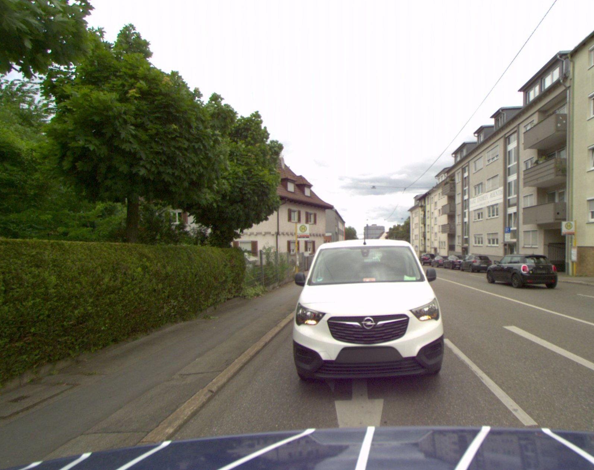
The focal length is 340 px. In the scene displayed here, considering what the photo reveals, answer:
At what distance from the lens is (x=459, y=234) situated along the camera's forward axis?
4131 centimetres

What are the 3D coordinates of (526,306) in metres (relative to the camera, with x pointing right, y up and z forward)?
(6.52, -2.02, 8.40)

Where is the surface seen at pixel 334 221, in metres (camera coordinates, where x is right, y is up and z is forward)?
(6.73, 2.23, 56.48)

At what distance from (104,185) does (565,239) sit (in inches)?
1025

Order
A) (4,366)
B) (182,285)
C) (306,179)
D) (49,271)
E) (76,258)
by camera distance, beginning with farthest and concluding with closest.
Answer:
(306,179) → (182,285) → (76,258) → (49,271) → (4,366)

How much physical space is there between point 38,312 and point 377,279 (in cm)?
434

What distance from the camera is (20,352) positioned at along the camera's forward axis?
442 cm

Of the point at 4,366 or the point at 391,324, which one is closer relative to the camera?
the point at 391,324

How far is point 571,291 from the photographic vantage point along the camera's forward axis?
11.8 m

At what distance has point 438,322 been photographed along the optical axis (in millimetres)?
3550

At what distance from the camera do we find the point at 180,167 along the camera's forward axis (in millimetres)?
6449

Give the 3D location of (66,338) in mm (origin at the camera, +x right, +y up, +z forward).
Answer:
(-2756, -1316, 4932)

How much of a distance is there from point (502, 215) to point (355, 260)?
2943 centimetres

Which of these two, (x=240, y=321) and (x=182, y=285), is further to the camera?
(x=240, y=321)

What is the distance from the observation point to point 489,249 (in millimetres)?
30873

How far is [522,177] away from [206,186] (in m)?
26.1

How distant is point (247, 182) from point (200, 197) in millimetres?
3052

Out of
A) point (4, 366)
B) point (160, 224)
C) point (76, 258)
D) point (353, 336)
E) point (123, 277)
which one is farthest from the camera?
point (160, 224)

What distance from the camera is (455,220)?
4539 centimetres

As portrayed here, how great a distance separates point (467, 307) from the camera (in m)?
8.91

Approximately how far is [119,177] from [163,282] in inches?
78.3

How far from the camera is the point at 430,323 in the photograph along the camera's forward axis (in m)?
3.58

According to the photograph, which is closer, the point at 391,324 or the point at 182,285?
the point at 391,324
